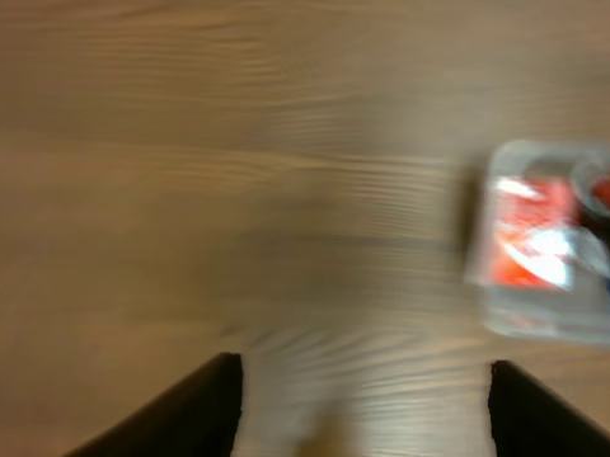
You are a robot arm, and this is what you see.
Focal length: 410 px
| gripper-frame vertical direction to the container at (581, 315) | down |
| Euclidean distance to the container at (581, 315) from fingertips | 13 in |
